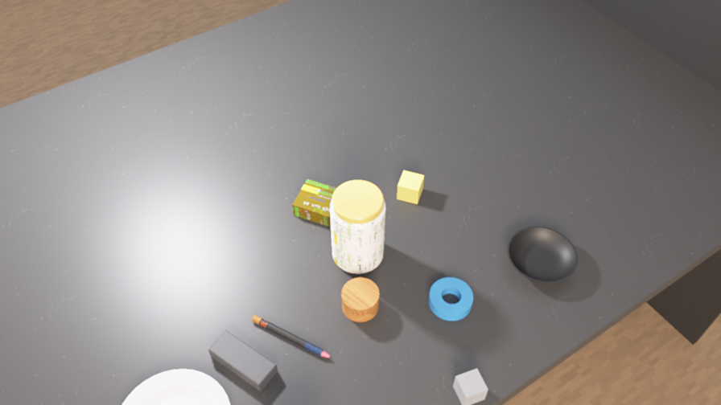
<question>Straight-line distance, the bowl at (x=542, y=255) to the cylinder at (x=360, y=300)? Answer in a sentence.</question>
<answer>Measured in 3D, the distance from the bowl at (x=542, y=255) to the cylinder at (x=360, y=300) is 333 millimetres.</answer>
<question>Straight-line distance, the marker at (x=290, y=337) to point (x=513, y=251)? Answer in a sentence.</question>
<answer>Measured in 3D, the distance from the marker at (x=290, y=337) to point (x=513, y=251) is 404 millimetres.</answer>
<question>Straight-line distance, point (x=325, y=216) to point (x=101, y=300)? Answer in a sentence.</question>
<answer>Measured in 3D, the distance from point (x=325, y=216) to point (x=101, y=300) is 392 millimetres.</answer>
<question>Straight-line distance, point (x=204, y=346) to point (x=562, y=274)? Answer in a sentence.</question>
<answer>Measured in 3D, the distance from point (x=204, y=346) to point (x=562, y=274) is 591 millimetres.</answer>
